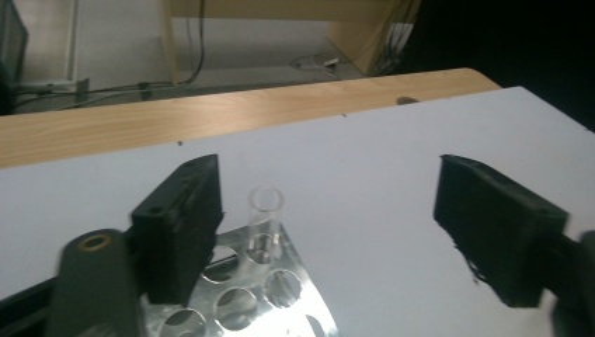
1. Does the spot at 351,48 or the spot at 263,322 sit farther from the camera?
For the spot at 351,48 versus the spot at 263,322, the deeper object is the spot at 351,48.
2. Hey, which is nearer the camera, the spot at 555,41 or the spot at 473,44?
Between the spot at 555,41 and the spot at 473,44, the one that comes first in depth is the spot at 555,41.
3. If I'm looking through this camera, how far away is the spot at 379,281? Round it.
The spot at 379,281 is at a depth of 0.24 m.
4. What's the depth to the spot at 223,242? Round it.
The camera is separated from the spot at 223,242 by 0.16 m.
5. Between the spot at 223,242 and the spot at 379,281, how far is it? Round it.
The 3D distance between the spot at 379,281 and the spot at 223,242 comes to 0.14 m.
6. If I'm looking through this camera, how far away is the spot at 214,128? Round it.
The spot at 214,128 sits 0.35 m from the camera.
